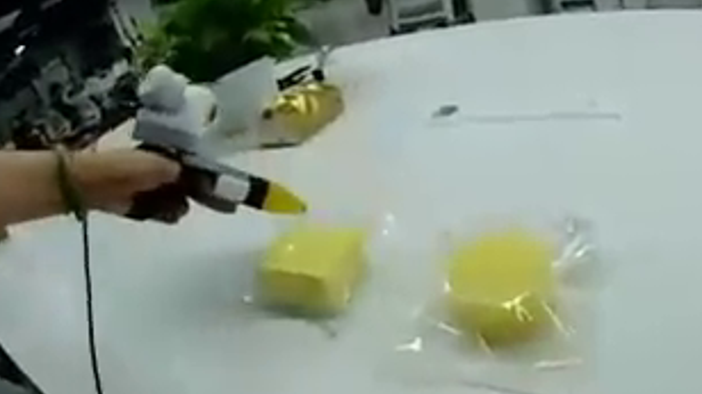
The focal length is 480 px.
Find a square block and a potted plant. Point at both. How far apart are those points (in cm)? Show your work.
Square block: at (313, 267), depth ≈ 39.5 cm
Potted plant: at (231, 14), depth ≈ 79.9 cm
Difference across the image ≈ 51.3 cm
Depth difference = 79.9 - 39.5 = 40.4 cm
Distance = √(difference across the image² + depth difference²) = √(51.3² + 40.4²) = 65.3 cm
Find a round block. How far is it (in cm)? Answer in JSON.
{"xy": [502, 283], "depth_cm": 31.3}
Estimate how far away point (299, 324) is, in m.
0.41
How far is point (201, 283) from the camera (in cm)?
52.1
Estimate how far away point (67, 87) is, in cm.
459.7
